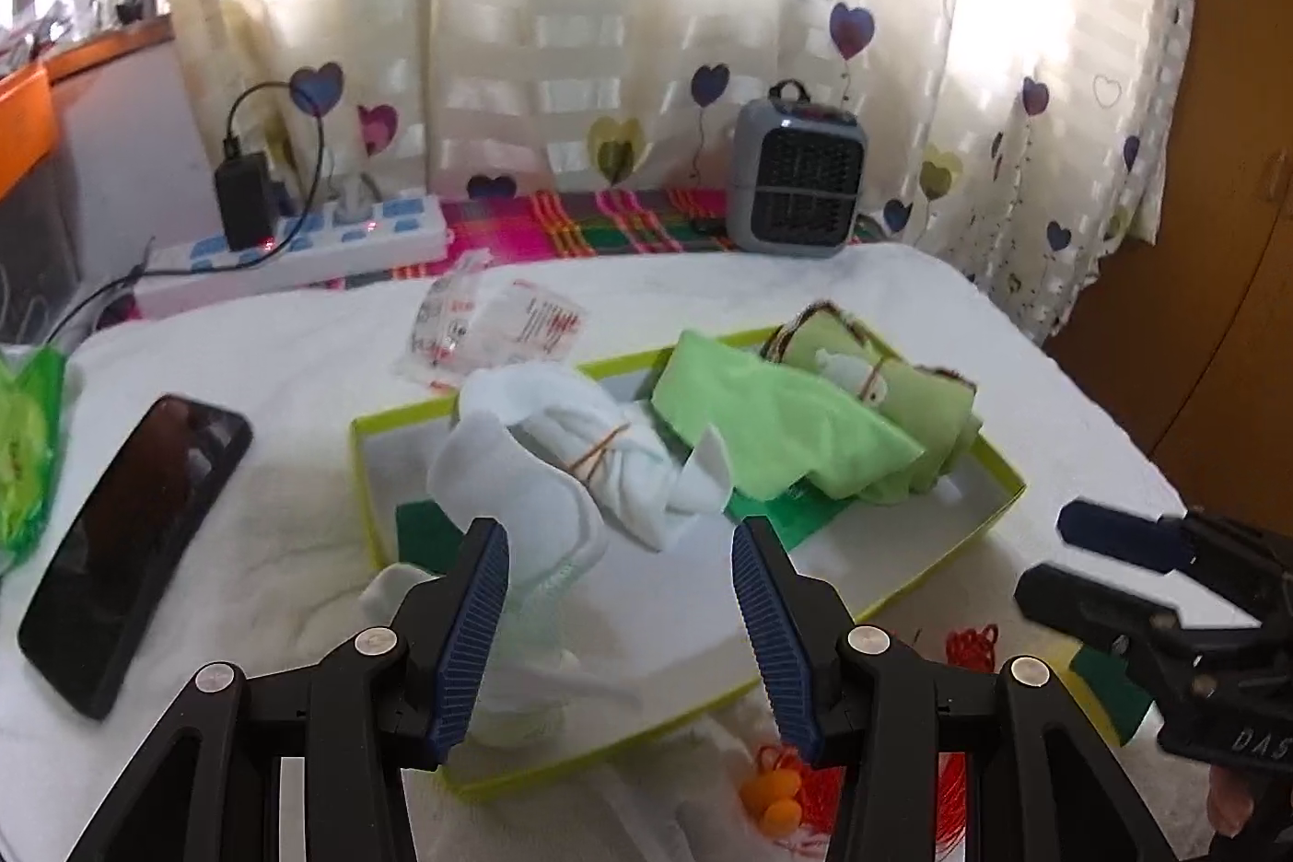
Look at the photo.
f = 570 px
Query: At a 0.031 meters opening, is the green cloth at column 790, row 425 too wide for the gripper fingers?
Result: Yes
Query: The green cloth at column 790, row 425 stays where it is. Does the black phone need to be moved left or right to reach it?
Result: Right
